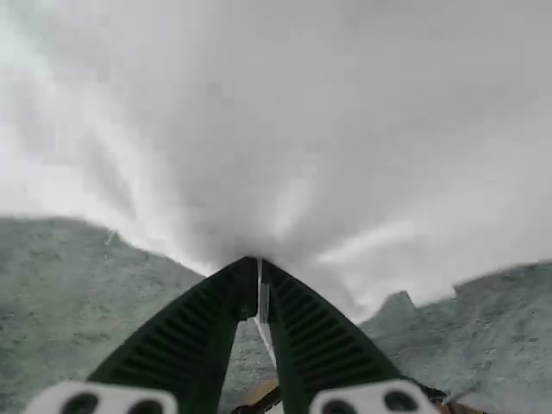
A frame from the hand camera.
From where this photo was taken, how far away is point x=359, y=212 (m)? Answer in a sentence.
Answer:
The depth of point x=359, y=212 is 0.134 metres.
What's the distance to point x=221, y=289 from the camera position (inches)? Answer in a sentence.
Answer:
Point x=221, y=289 sits 4.4 inches from the camera.
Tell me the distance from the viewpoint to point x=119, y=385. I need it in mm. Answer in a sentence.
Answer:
Point x=119, y=385 has a depth from the camera of 78 millimetres.
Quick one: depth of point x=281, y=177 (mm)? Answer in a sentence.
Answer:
In this image, the depth of point x=281, y=177 is roughly 120 millimetres.
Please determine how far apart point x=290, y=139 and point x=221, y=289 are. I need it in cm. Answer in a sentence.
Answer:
The estimated distance from point x=221, y=289 to point x=290, y=139 is 4.7 centimetres.
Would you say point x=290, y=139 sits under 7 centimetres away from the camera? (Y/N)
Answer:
N
